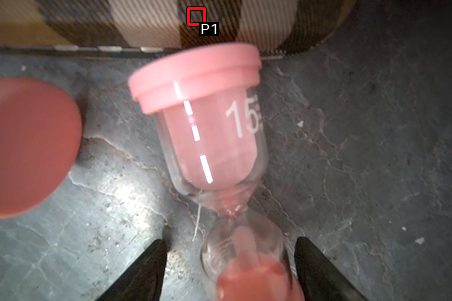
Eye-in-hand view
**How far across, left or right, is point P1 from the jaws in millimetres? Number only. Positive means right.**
-9

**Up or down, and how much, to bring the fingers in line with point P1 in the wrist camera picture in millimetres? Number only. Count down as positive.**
-95

